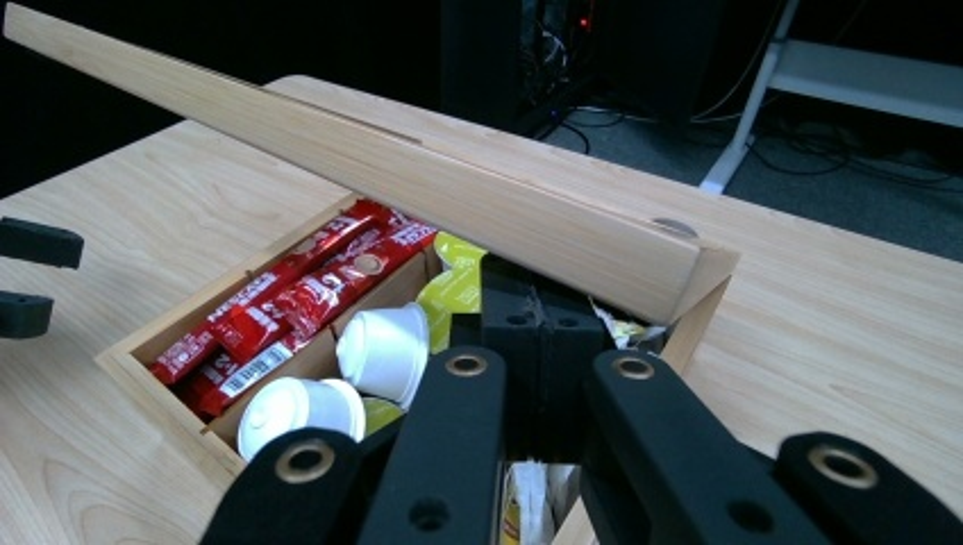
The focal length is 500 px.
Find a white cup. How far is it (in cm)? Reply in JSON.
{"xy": [382, 344], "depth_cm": 22.6}
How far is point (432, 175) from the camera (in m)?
0.096
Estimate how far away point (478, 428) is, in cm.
6.0
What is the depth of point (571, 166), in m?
0.483
